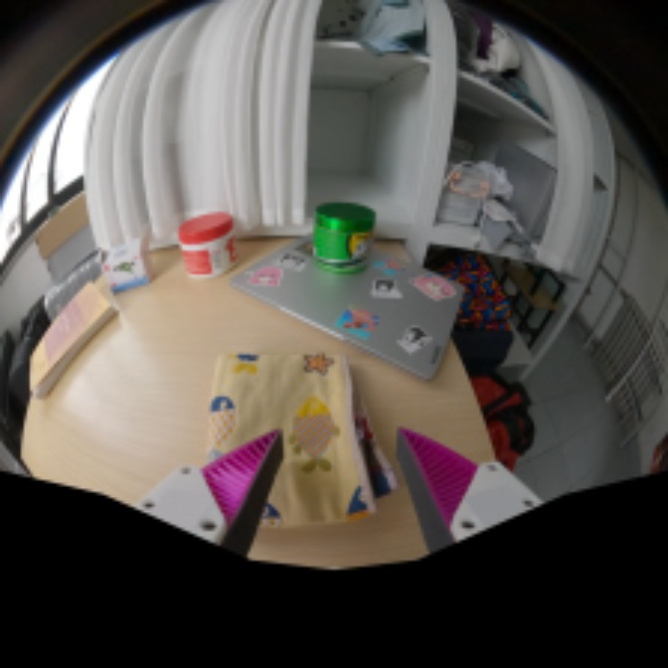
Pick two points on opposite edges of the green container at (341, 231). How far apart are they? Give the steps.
Actual span ≈ 8.2 cm
Edge pixels: (314, 238), (371, 238)
Span in pixels = 371 - 314 = 57 px
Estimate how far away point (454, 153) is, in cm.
70.9
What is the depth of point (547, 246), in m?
0.425
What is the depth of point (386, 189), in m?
0.700
